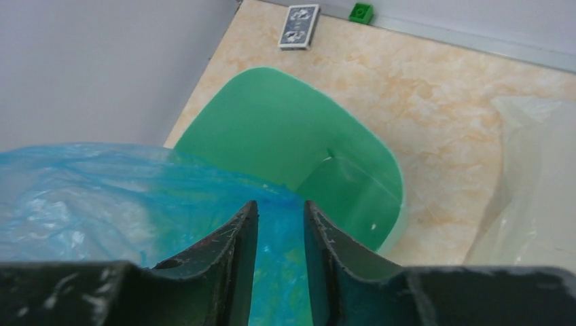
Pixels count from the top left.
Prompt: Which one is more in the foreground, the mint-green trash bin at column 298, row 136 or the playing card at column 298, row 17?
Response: mint-green trash bin

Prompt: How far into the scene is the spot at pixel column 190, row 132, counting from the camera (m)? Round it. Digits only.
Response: 0.30

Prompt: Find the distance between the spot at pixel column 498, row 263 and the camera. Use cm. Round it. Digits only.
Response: 32

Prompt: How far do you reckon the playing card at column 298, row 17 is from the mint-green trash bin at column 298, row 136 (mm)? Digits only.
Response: 308

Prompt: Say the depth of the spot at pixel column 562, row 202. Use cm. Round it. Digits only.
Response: 30

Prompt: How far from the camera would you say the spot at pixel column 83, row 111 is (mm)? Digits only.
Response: 574

